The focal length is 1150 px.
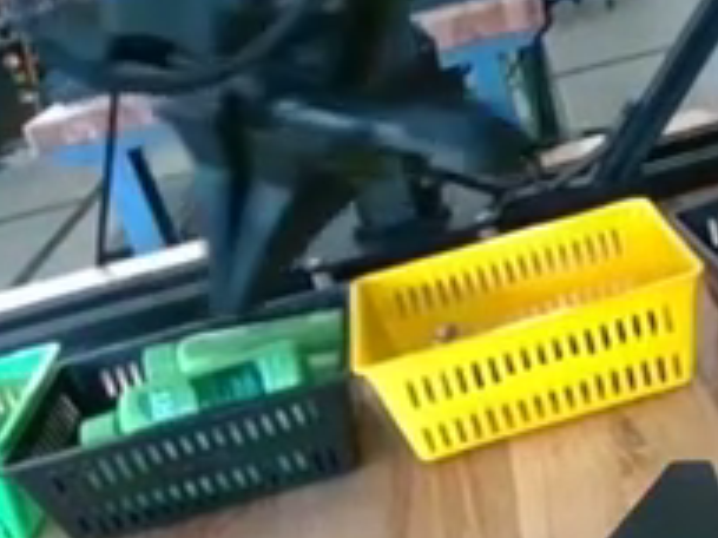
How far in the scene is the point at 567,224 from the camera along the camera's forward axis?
0.573 meters

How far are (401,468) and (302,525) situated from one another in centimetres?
5.0

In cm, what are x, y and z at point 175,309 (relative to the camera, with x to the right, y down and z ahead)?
(-11.2, 2.7, 77.6)

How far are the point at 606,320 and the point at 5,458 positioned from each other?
0.266 m

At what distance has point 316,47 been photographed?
1.319 ft

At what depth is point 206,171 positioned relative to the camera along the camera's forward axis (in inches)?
17.19

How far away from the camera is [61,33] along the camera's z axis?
44.1cm

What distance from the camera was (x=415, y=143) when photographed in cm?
38.4

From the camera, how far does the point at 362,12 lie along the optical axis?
405mm

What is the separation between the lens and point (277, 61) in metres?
0.403

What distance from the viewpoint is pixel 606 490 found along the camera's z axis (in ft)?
1.458

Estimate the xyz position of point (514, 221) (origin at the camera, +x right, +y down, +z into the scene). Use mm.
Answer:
(101, -31, 732)

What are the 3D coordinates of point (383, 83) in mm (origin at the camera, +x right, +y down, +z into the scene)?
(11, -65, 416)

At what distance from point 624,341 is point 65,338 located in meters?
0.427

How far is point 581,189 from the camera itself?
0.727m
